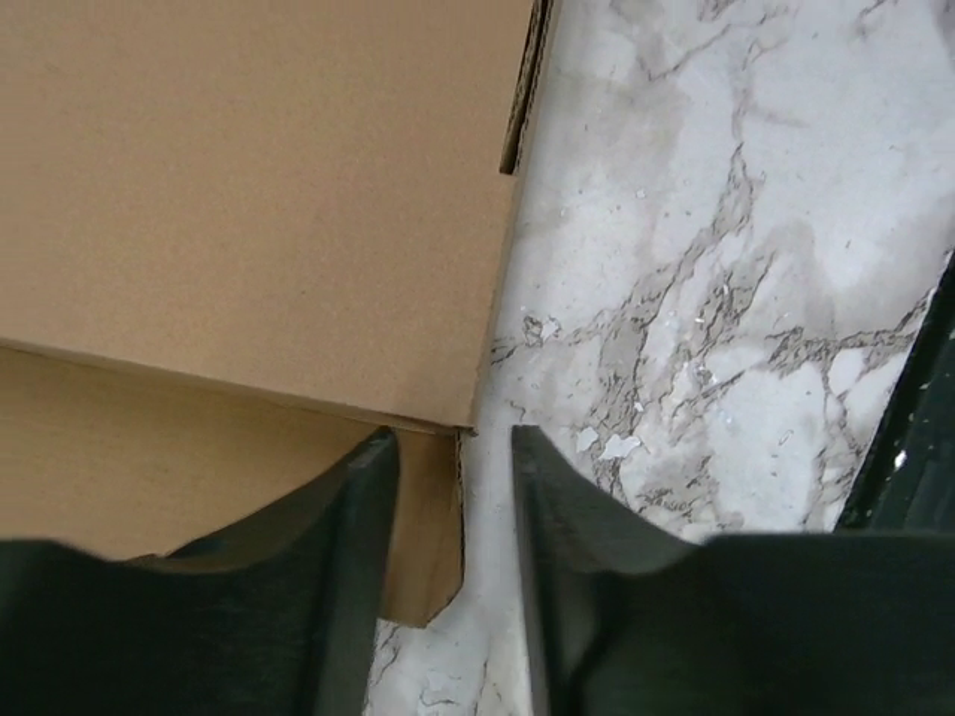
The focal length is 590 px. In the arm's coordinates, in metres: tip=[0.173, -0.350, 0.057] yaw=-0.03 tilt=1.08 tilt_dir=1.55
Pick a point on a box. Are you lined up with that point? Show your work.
Box: at (260, 193)
Where the gripper would land if it went straight down: (454, 438)
Error right in the image ≈ -0.045 m
Error up in the image ≈ 0.056 m
Image right, in the arm's axes = (cos(yaw), sin(yaw)) = (cos(-0.03), sin(-0.03)) = (1.000, -0.030)
Image up, in the arm's axes = (-sin(yaw), cos(yaw)) = (0.030, 1.000)
Move = error right · image right + error up · image up = -0.045 · (1.000, -0.030) + 0.056 · (0.030, 1.000) = (-0.043, 0.057) m
Target = tip + move = (0.173, -0.350) + (-0.043, 0.057) = (0.130, -0.293) m
Length of the move = √((-0.043)² + 0.057²) = 0.071 m
Lined up (within 0.02 m)? 0.071 ≥ 0.02, so no
